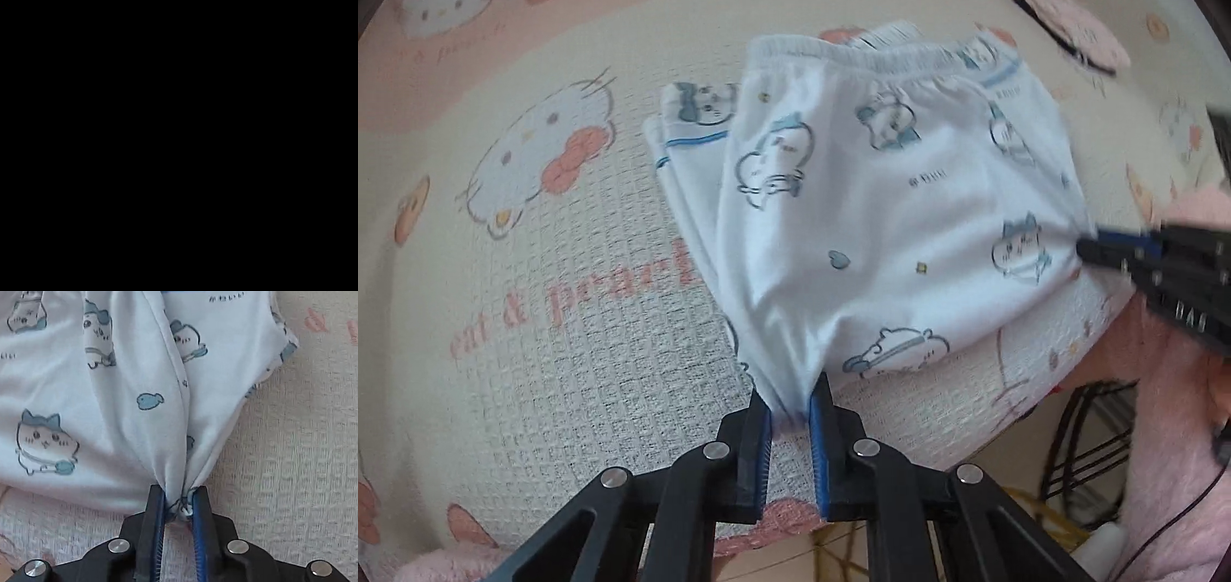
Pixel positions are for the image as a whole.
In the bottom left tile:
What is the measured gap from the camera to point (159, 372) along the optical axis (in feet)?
0.384

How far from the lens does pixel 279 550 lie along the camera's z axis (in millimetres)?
125

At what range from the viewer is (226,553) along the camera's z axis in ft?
0.233

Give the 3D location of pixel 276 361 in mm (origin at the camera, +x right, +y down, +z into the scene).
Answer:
(47, -36, 121)

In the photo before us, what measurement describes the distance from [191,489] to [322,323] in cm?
15.2

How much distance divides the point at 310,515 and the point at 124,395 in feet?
0.367

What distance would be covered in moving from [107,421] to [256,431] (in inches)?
3.13

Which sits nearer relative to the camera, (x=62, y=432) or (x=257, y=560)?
(x=257, y=560)

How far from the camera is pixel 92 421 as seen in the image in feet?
0.368

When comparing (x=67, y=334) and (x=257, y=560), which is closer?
(x=257, y=560)

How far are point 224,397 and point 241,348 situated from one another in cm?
2.9

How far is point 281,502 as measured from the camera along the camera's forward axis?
13.2cm

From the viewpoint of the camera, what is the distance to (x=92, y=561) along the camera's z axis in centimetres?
6.7

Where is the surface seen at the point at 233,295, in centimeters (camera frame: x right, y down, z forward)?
(3.1, -8.0, 13.7)

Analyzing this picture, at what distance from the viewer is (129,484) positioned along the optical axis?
109 millimetres

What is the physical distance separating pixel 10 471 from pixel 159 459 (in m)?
0.073

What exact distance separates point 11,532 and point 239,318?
0.595 ft

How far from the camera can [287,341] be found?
122 millimetres

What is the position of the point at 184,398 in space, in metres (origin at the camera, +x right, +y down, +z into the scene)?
(0.002, -0.016, 0.114)

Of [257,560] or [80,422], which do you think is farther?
[80,422]

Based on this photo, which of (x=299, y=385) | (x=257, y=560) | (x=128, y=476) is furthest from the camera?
(x=299, y=385)

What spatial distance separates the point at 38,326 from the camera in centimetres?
13.5

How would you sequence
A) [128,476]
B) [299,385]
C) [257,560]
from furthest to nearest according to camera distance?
[299,385]
[128,476]
[257,560]
